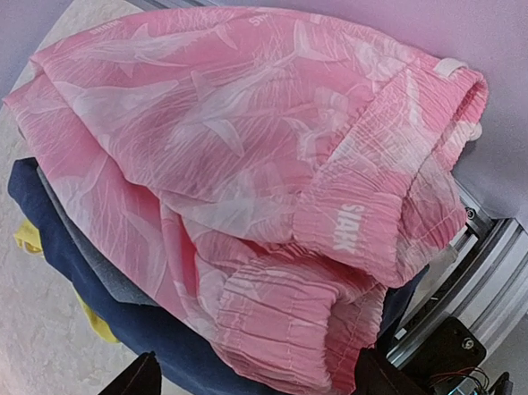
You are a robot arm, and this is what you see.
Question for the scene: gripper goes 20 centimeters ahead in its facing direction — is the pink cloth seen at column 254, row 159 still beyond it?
No.
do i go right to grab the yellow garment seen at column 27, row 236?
No.
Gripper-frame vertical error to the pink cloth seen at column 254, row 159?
5.1 centimeters up.
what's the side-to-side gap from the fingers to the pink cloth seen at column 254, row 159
0.1 centimeters left.
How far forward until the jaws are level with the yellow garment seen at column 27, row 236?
10.2 centimeters.
